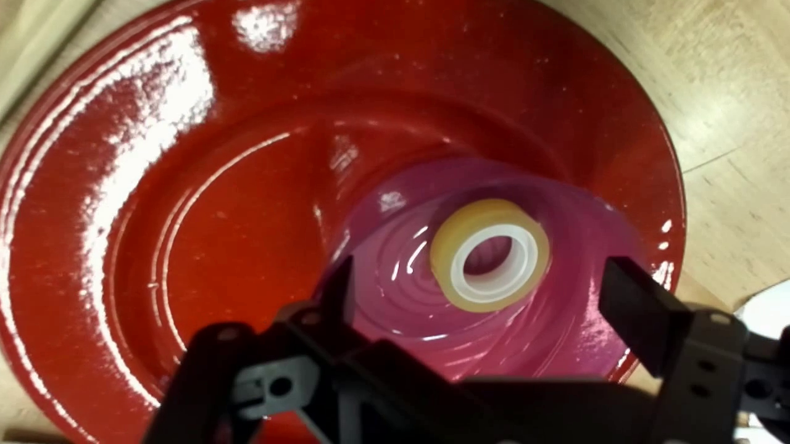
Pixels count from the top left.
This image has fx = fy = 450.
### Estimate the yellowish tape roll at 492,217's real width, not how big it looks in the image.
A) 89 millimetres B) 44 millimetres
B

